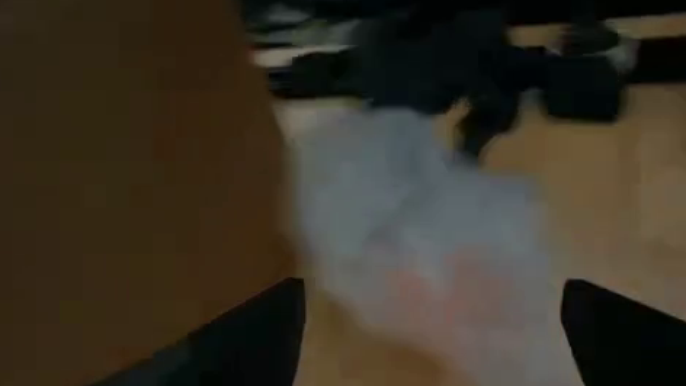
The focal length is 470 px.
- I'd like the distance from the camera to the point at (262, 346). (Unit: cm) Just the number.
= 8.0
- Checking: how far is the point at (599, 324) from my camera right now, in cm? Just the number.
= 8.5
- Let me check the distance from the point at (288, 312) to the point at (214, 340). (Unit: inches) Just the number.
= 0.8
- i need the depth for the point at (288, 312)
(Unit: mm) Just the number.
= 93
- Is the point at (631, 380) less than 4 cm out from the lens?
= No
